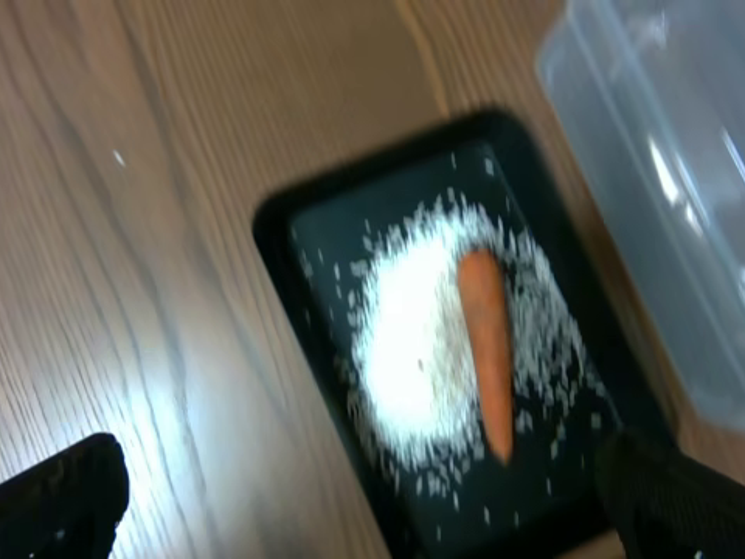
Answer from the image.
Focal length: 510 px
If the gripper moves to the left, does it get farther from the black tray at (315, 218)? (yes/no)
No
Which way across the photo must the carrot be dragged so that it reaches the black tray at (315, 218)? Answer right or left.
left
